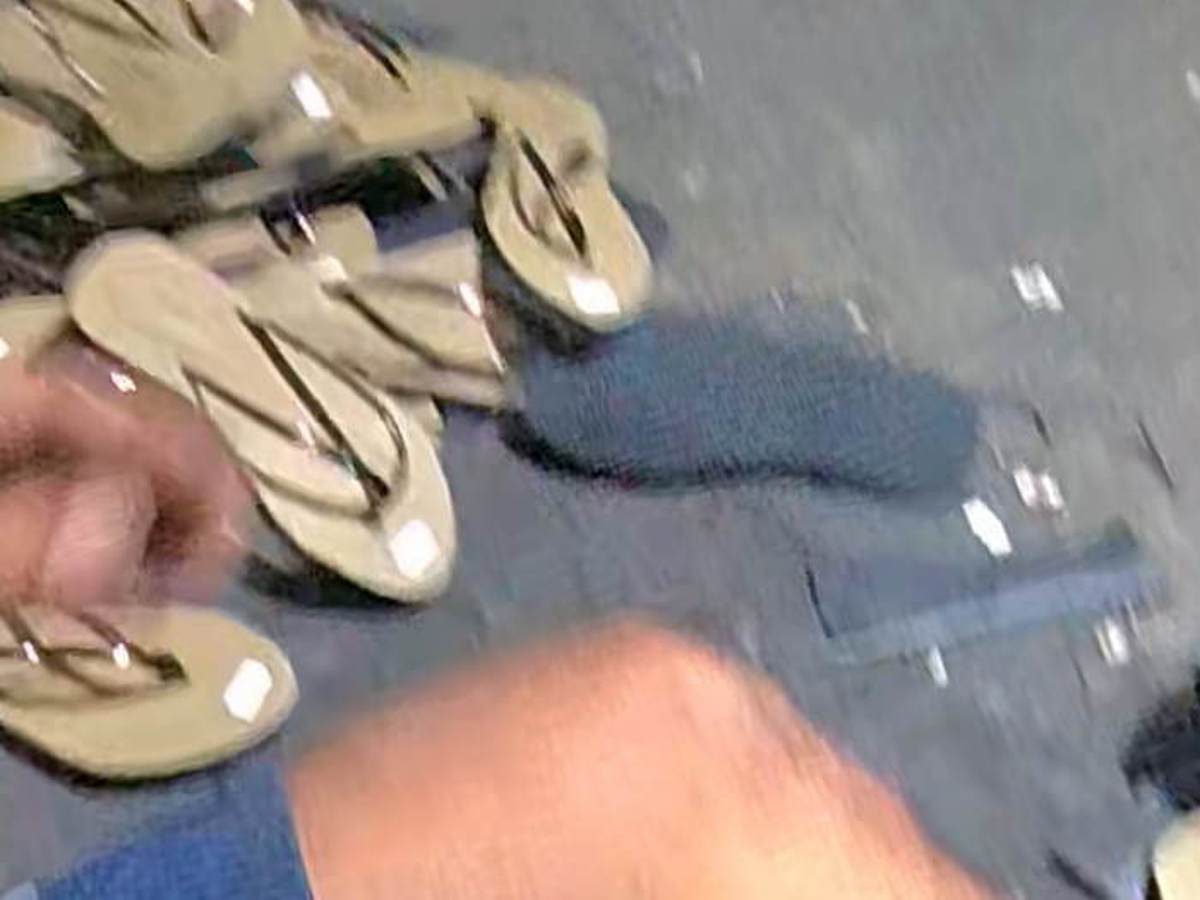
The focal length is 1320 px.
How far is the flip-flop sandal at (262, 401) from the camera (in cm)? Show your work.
Endpoints: (106, 235), (448, 584)
Physical span ≈ 25.1 cm
Apparent span = √((448 − 106)² + (584 − 235)²) = 489 px
Distance from the camera = focal length × physical span / apparent span = 1320 × 25.1 / 489 = 67.8 cm
